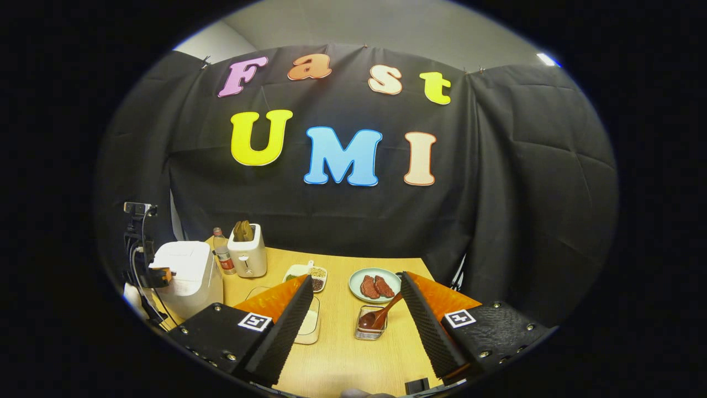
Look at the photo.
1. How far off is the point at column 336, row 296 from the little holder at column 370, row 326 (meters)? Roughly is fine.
approximately 0.21 meters
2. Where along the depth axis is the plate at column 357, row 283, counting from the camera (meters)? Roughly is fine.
approximately 0.60 meters
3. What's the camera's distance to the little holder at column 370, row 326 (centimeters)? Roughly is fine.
approximately 35 centimeters
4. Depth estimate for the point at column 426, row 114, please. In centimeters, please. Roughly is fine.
approximately 78 centimeters
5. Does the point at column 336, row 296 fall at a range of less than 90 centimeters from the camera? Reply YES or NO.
YES
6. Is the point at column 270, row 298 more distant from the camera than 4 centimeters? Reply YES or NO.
YES
